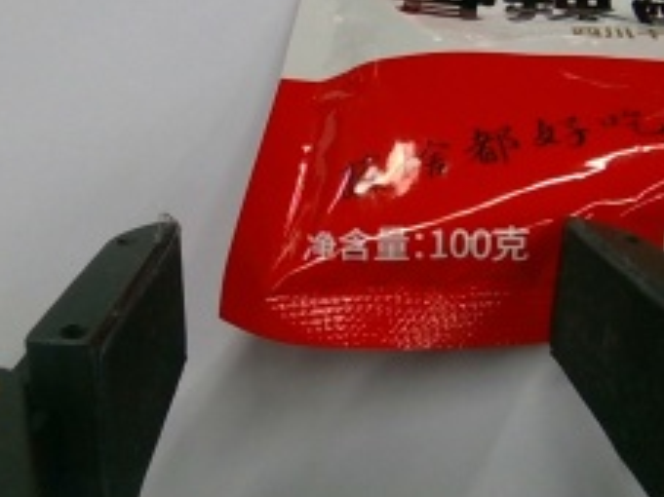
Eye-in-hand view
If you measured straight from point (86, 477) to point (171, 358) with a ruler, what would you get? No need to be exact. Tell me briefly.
It's about 28 millimeters.
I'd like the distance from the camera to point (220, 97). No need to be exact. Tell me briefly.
153 millimeters.
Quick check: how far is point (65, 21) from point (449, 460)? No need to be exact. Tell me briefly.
About 149 millimeters.
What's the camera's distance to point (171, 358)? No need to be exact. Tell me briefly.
94 millimeters.
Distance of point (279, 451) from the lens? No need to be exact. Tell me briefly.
Looks like 113 millimeters.
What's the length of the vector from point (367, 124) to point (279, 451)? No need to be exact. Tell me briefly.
About 59 millimeters apart.
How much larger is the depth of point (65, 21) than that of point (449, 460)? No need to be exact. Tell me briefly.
Depth difference is 60 millimeters.
